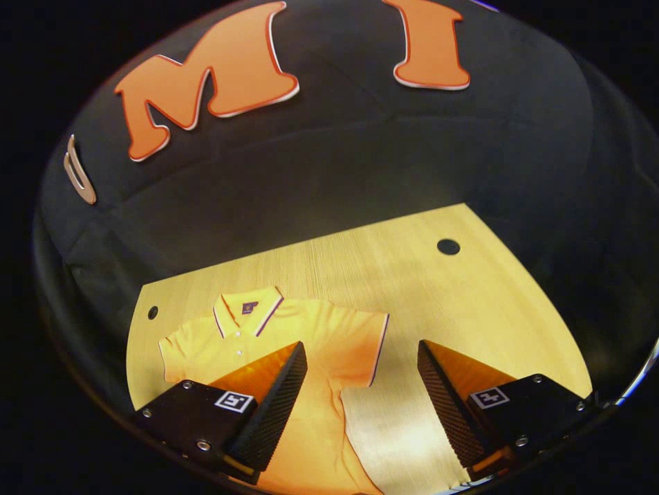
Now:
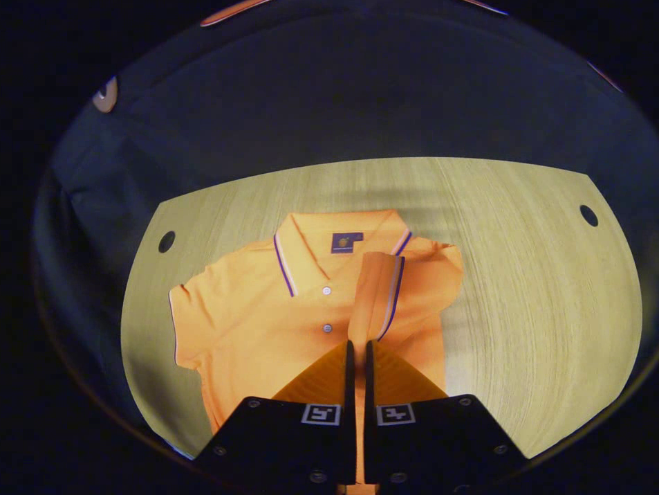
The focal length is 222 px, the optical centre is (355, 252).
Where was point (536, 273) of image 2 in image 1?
[368, 308]
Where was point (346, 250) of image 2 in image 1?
[249, 311]
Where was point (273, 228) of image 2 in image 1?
[213, 302]
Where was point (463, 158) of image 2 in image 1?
[331, 233]
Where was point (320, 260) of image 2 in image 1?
[236, 318]
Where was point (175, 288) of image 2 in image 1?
[162, 339]
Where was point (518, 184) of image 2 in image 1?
[373, 242]
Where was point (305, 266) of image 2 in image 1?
[227, 322]
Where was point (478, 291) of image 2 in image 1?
[318, 326]
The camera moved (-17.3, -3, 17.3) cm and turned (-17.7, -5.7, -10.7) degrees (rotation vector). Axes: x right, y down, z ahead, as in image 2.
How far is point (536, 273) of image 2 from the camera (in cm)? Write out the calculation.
Match in image 1: (368, 308)
Lens distortion: too large to triangulate
Depth by eye ≈ 20.6 cm
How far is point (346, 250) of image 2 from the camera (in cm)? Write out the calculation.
Match in image 1: (249, 311)
Lens distortion: too large to triangulate
Depth by eye ≈ 26.1 cm
